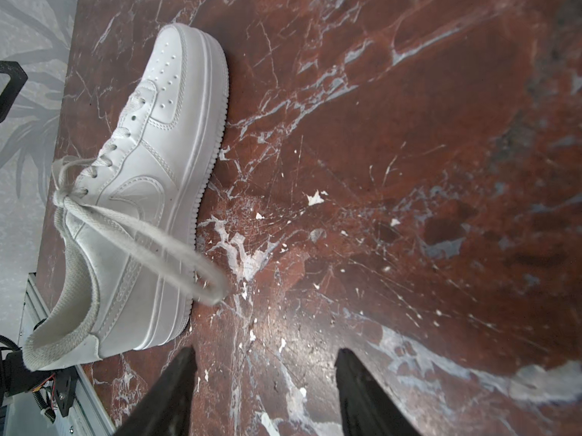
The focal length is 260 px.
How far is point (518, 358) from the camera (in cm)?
11.1
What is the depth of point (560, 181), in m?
0.11
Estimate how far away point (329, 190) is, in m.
0.17
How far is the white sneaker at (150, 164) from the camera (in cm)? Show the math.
True span ~ 26.0 cm
Edge pixels: (119, 352), (174, 24)
Span in the image = sqrt((174 - 119)**2 + (352 - 24)**2) = 333 px
Distance from the camera = focal length * true span / span in the image = 260 * 26.0 / 333 = 20.3 cm
